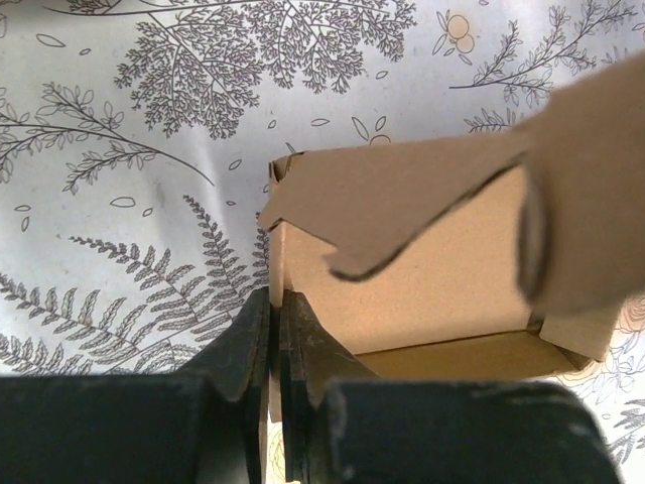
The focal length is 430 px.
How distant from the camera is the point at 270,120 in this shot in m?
0.17

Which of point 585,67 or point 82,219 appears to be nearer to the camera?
point 82,219

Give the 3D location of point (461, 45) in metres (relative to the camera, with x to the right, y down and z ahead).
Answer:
(0.059, -0.084, 0.189)

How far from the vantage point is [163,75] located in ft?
0.50

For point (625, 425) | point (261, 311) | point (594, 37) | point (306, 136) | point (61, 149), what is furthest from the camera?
point (625, 425)

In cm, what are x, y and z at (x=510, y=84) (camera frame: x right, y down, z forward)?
(8.3, -7.0, 19.9)

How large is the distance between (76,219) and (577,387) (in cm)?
24.9

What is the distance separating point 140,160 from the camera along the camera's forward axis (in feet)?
0.51

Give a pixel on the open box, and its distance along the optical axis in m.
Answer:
[423, 272], 0.173 m

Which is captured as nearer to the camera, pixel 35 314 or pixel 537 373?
pixel 35 314

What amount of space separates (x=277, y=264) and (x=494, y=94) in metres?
0.13

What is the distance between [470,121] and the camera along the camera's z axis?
0.639 ft

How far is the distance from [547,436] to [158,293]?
0.496 ft

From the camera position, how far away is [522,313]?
7.71 inches

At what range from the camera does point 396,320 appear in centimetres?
17.6

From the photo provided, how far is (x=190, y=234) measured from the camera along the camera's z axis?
163mm

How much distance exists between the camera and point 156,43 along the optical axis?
5.98 inches

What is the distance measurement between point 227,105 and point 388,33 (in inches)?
2.87
